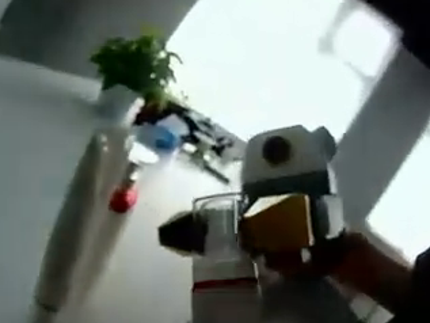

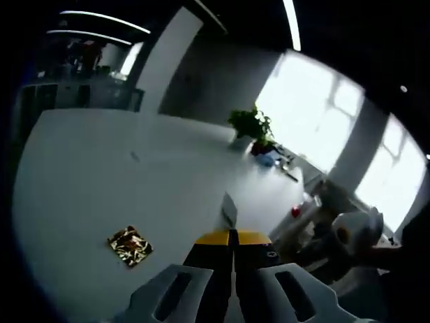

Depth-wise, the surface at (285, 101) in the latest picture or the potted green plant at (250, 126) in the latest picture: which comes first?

The potted green plant at (250, 126) in the latest picture

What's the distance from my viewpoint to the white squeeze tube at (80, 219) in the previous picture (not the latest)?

162mm

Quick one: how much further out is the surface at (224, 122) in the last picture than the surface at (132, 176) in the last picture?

2254mm

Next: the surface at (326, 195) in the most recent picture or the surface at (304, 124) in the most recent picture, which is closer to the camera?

The surface at (326, 195) in the most recent picture

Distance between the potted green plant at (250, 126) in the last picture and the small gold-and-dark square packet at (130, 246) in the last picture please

1041mm

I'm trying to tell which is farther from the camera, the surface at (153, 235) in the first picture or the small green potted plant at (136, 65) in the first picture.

The small green potted plant at (136, 65) in the first picture

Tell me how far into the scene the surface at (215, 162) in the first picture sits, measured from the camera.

1299mm

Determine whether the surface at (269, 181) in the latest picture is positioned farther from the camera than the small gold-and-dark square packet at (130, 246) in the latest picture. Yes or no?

Yes

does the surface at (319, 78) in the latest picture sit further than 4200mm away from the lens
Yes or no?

No

